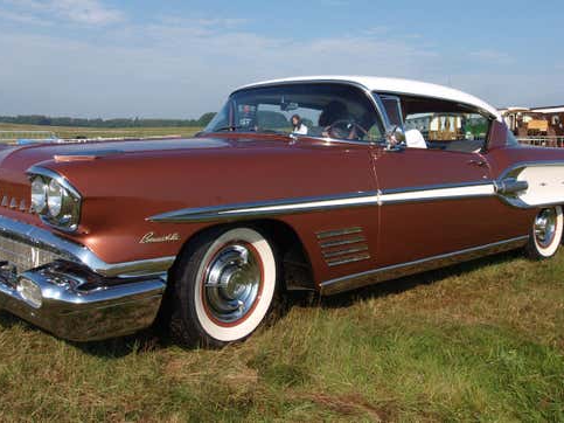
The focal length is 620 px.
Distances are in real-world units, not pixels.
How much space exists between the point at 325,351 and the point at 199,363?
0.56 metres

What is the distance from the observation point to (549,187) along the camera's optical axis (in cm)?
488

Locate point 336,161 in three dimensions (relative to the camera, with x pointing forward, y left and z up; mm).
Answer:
(3274, -290, 262)

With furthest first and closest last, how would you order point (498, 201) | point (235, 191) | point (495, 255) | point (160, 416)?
point (495, 255) → point (498, 201) → point (235, 191) → point (160, 416)

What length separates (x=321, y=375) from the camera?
255cm

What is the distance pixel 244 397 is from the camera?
236 cm

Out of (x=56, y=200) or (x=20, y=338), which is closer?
(x=56, y=200)

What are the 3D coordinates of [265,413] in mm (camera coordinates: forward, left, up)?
(2254, 60, -733)

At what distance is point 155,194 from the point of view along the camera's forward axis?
8.34 feet

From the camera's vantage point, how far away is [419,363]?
2.67m

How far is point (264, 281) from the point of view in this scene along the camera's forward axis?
121 inches

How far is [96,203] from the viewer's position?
242 centimetres

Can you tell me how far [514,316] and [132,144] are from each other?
2287mm

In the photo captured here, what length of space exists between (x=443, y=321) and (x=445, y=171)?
1.01 meters

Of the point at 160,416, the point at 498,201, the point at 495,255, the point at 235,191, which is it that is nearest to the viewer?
the point at 160,416

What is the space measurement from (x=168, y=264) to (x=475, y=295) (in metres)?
2.20

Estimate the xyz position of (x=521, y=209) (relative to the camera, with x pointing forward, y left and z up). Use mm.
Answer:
(4545, -1751, 13)

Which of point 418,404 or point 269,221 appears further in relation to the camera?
point 269,221

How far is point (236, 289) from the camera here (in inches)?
117

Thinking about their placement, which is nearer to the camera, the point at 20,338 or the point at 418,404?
the point at 418,404

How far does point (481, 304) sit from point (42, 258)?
8.14 feet

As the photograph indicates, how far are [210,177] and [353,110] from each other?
4.44ft

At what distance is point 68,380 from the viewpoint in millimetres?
2501
